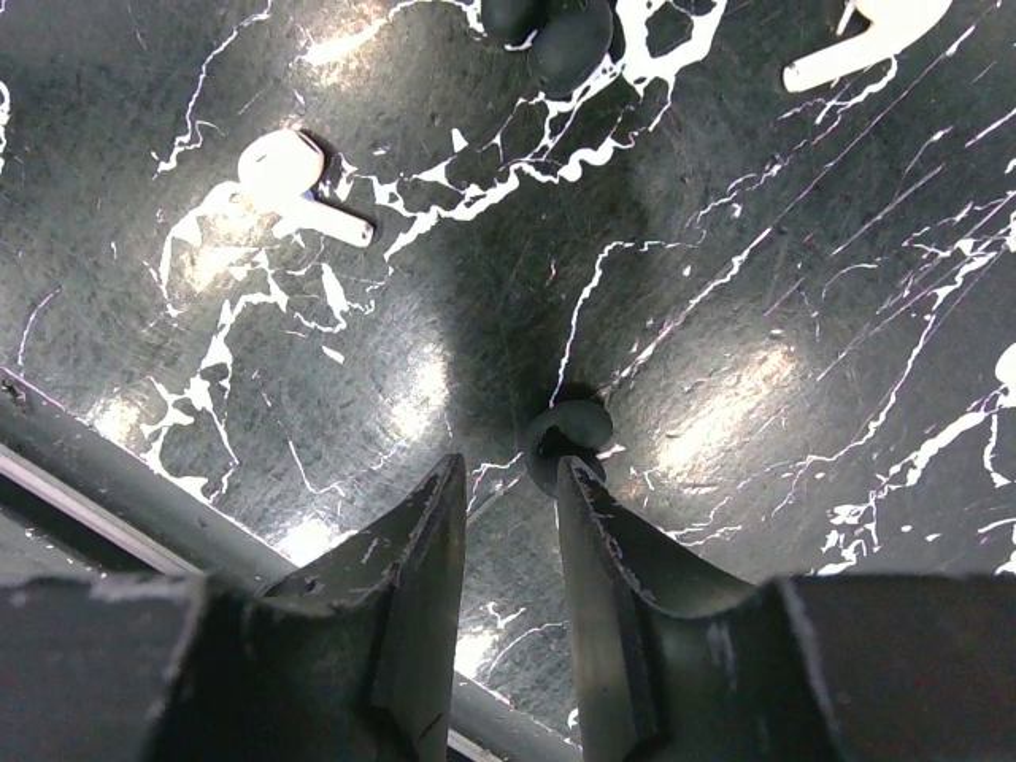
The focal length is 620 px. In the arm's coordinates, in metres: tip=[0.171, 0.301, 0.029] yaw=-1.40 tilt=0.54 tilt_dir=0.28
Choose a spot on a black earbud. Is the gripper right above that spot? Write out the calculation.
Black earbud: at (569, 437)
Where the gripper would land: (512, 435)
Error right in the image ≈ 0.014 m
Error up in the image ≈ 0.002 m
Image right, in the arm's axes = (cos(yaw), sin(yaw)) = (cos(-1.40), sin(-1.40)) = (0.170, -0.985)
Image up, in the arm's axes = (-sin(yaw), cos(yaw)) = (0.985, 0.170)
Move = error right × image right + error up × image up = 0.014 × (0.170, -0.985) + 0.002 × (0.985, 0.170) = (0.004, -0.013) m
New position = tip + move = (0.171, 0.301) + (0.004, -0.013) = (0.175, 0.288) m
Length of the move = √(0.004² + (-0.013)²) = 0.014 m
Lined up (within 0.02 m)? 0.014 < 0.02, so yes
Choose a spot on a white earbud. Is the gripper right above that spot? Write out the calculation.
White earbud: at (294, 172)
Where the gripper would land: (512, 435)
Error right in the image ≈ -0.047 m
Error up in the image ≈ 0.068 m
Image right, in the arm's axes = (cos(yaw), sin(yaw)) = (cos(-1.40), sin(-1.40)) = (0.170, -0.985)
Image up, in the arm's axes = (-sin(yaw), cos(yaw)) = (0.985, 0.170)
Move = error right × image right + error up × image up = -0.047 × (0.170, -0.985) + 0.068 × (0.985, 0.170) = (0.059, 0.058) m
New position = tip + move = (0.171, 0.301) + (0.059, 0.058) = (0.230, 0.359) m
Length of the move = √(0.059² + 0.058²) = 0.083 m
Lined up (within 0.02 m)? 0.083 ≥ 0.02, so no
